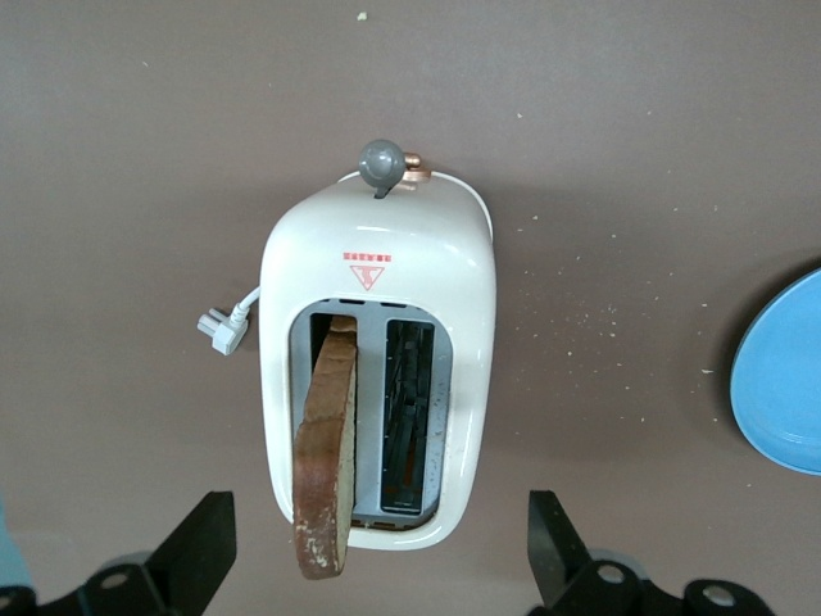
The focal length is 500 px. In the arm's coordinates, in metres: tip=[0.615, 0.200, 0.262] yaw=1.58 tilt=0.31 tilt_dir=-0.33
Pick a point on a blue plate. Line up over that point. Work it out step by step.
Blue plate: pixel (776, 368)
Where the gripper would land: (419, 341)
Offset right in the image ≈ 0.283 m
Offset up in the image ≈ -0.081 m
Image right, in the arm's axes = (cos(yaw), sin(yaw)) = (cos(1.58), sin(1.58)) = (-0.009, 1.000)
Image up, in the arm's axes = (-sin(yaw), cos(yaw)) = (-1.000, -0.009)
Move = offset right × image right + offset up × image up = 0.283 × (-0.009, 1.000) + (-0.081) × (-1.000, -0.009) = (0.078, 0.284) m
Goal = tip + move = (0.615, 0.200) + (0.078, 0.284) = (0.693, 0.484) m
Distance to move = √(0.078² + 0.284²) = 0.295 m
Lined up to begin with (within 0.02 m)? 0.295 ≥ 0.02, so no
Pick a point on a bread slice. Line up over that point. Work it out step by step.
Bread slice: pixel (323, 448)
Where the gripper would land: (419, 341)
Offset right in the image ≈ -0.034 m
Offset up in the image ≈ -0.016 m
Image right, in the arm's axes = (cos(yaw), sin(yaw)) = (cos(1.58), sin(1.58)) = (-0.009, 1.000)
Image up, in the arm's axes = (-sin(yaw), cos(yaw)) = (-1.000, -0.009)
Move = offset right × image right + offset up × image up = -0.034 × (-0.009, 1.000) + (-0.016) × (-1.000, -0.009) = (0.016, -0.034) m
Goal = tip + move = (0.615, 0.200) + (0.016, -0.034) = (0.631, 0.166) m
Distance to move = √(0.016² + (-0.034)²) = 0.038 m
Lined up to begin with (within 0.02 m)? 0.038 ≥ 0.02, so no
